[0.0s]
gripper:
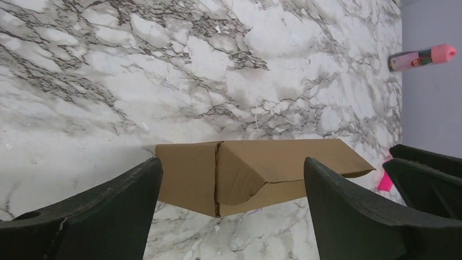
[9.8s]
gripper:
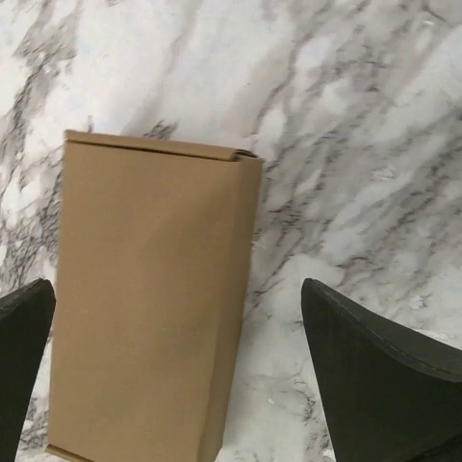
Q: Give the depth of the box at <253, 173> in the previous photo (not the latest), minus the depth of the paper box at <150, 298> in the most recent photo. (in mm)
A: -29
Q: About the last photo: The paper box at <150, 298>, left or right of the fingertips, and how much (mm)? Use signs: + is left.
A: 15
